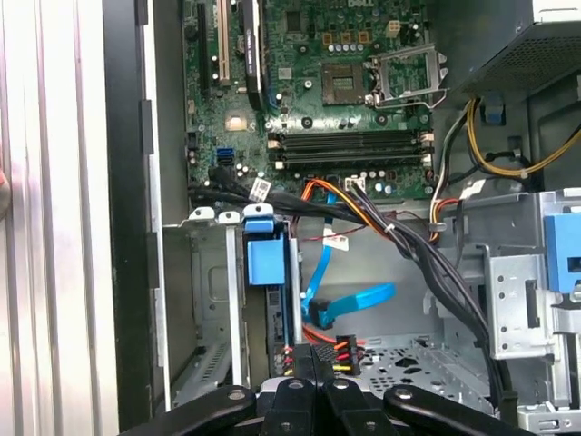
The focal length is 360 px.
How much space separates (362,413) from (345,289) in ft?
0.924

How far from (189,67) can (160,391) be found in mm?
297

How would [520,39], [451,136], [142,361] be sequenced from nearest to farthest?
[142,361] → [520,39] → [451,136]

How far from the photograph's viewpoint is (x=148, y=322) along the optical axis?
0.198m

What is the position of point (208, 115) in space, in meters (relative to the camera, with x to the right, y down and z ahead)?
(-0.080, -0.106, 0.358)

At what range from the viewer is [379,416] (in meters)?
0.092

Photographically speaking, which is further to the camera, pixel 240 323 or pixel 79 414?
pixel 79 414

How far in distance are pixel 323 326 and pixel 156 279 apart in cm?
12.4

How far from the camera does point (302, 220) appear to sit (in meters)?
0.320

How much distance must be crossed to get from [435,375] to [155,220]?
0.804ft

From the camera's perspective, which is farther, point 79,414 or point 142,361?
point 79,414

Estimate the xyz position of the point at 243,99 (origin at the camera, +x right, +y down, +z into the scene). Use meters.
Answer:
(-0.045, -0.122, 0.359)

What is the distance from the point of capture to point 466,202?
0.291 metres

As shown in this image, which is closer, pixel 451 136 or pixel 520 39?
pixel 520 39

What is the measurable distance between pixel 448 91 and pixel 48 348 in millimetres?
472

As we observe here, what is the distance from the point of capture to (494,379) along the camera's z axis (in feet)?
0.758

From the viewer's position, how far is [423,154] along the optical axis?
333 millimetres

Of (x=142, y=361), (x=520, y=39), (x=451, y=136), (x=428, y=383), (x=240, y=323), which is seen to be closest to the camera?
(x=142, y=361)

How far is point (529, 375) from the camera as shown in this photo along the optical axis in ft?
0.751

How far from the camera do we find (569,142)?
297 mm

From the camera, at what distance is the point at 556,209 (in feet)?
0.695

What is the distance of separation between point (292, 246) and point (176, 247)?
0.446 feet

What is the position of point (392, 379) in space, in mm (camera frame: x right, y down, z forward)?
(84, 126, 288)
